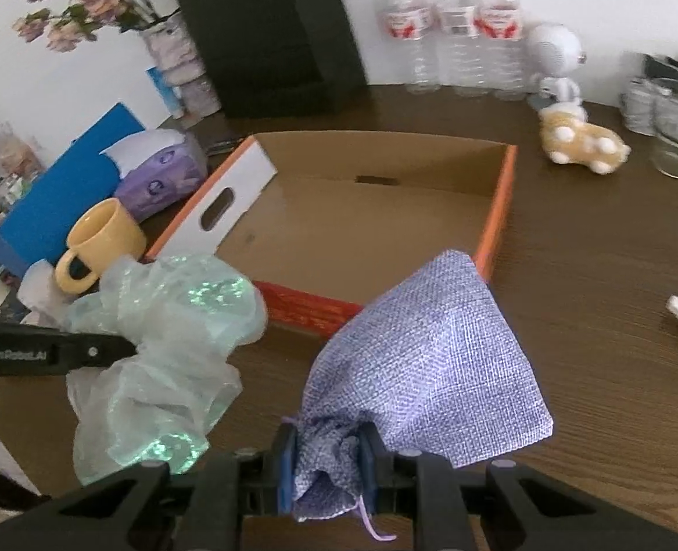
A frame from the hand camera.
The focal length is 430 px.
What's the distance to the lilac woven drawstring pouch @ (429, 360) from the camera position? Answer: 0.141 m
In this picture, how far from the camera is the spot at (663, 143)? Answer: 0.402 m
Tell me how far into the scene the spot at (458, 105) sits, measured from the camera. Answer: 0.624 m
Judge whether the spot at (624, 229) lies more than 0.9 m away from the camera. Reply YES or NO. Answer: NO
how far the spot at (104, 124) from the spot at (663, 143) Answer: 0.803 m
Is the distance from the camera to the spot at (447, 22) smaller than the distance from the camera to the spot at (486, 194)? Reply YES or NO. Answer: NO
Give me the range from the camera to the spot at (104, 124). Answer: 0.607 m
